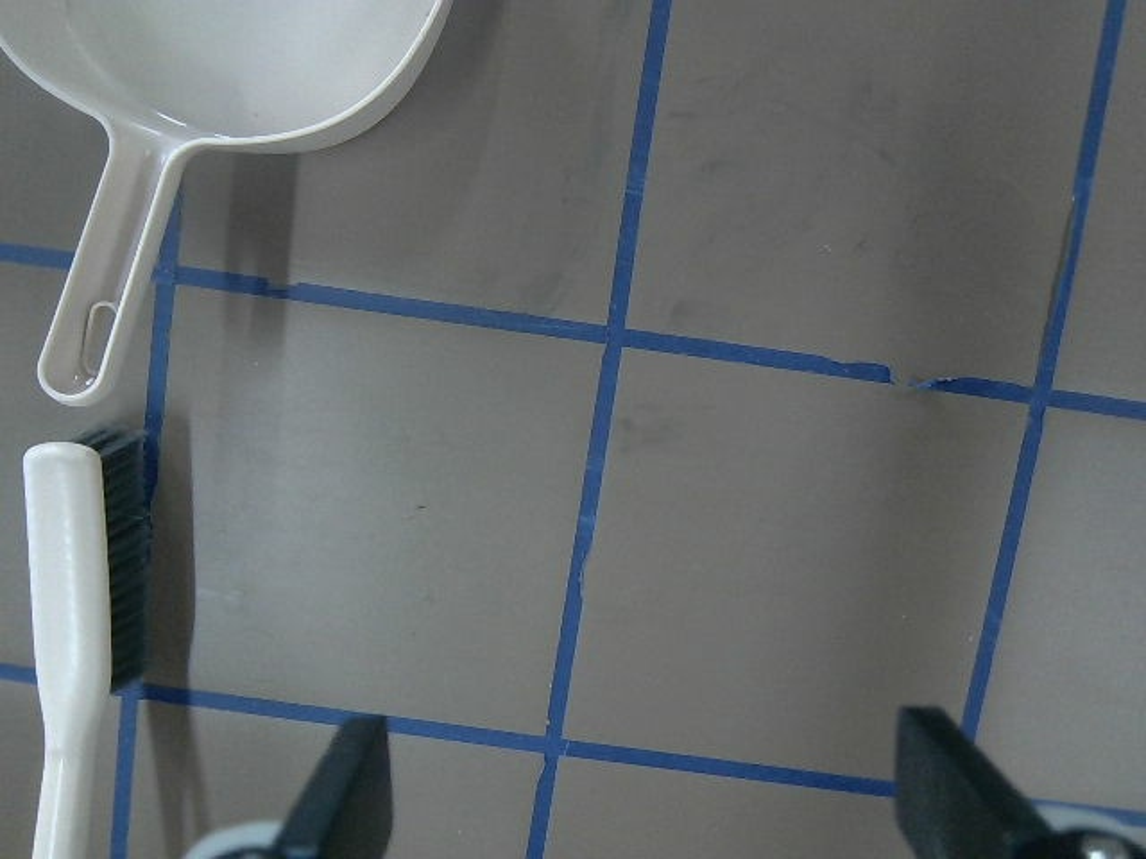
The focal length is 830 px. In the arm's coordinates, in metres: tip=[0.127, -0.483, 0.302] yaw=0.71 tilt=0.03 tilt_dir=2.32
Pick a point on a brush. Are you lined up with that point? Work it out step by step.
Brush: pixel (85, 500)
Going straight down, the gripper lands at: (601, 500)
Gap right in the picture ≈ -0.255 m
Gap up in the picture ≈ 0.013 m
Picture right, in the arm's axes = (cos(yaw), sin(yaw)) = (cos(0.71), sin(0.71)) = (0.758, 0.652)
Picture up, in the arm's axes = (-sin(yaw), cos(yaw)) = (-0.652, 0.758)
Move = gap right × picture right + gap up × picture up = -0.255 × (0.758, 0.652) + 0.013 × (-0.652, 0.758) = (-0.202, -0.156) m
New position = tip + move = (0.127, -0.483) + (-0.202, -0.156) = (-0.075, -0.639) m
Distance to move = √((-0.202)² + (-0.156)²) = 0.255 m
Lined up (within 0.02 m)? 0.255 ≥ 0.02, so no
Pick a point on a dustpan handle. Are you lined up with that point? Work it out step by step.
Dustpan handle: pixel (85, 349)
Going straight down, the gripper lands at: (601, 500)
Gap right in the picture ≈ -0.258 m
Gap up in the picture ≈ 0.088 m
Picture right, in the arm's axes = (cos(yaw), sin(yaw)) = (cos(0.71), sin(0.71)) = (0.758, 0.652)
Picture up, in the arm's axes = (-sin(yaw), cos(yaw)) = (-0.652, 0.758)
Move = gap right × picture right + gap up × picture up = -0.258 × (0.758, 0.652) + 0.088 × (-0.652, 0.758) = (-0.253, -0.102) m
New position = tip + move = (0.127, -0.483) + (-0.253, -0.102) = (-0.126, -0.585) m
Distance to move = √((-0.253)² + (-0.102)²) = 0.273 m
Lined up (within 0.02 m)? 0.273 ≥ 0.02, so no
